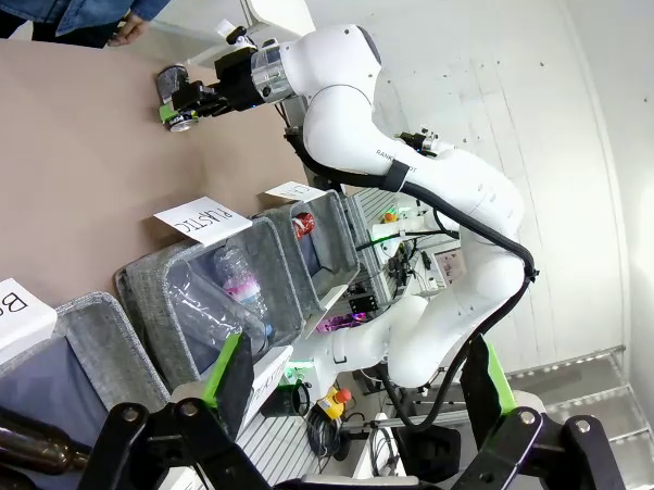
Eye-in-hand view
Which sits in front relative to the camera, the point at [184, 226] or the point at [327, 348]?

The point at [184, 226].

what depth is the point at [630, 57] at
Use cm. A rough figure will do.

Around 186 centimeters.

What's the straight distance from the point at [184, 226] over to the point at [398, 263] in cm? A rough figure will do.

Around 201 centimeters.

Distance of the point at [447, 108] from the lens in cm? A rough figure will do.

Around 294 centimeters.

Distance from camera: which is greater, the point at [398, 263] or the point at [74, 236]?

The point at [398, 263].

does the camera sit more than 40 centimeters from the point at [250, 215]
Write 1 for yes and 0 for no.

1

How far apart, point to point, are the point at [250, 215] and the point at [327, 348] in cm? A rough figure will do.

Around 40 centimeters.

